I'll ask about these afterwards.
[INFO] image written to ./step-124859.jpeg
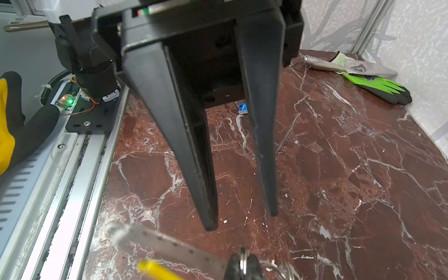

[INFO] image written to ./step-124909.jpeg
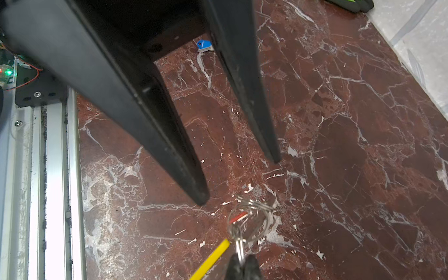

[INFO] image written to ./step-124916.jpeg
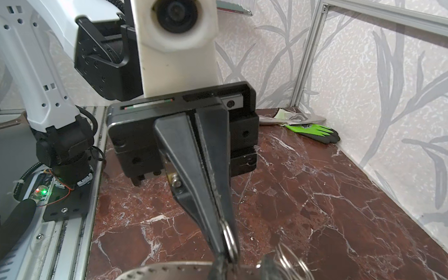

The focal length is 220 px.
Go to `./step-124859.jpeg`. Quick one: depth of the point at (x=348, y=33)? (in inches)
29.2
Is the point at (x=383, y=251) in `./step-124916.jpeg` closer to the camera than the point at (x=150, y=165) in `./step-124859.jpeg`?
no
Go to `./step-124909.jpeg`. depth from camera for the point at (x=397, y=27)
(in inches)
21.0
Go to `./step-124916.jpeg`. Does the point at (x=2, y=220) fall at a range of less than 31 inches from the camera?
yes
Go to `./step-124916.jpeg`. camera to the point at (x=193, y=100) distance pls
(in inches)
6.4
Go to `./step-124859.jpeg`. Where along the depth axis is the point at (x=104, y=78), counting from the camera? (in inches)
16.5
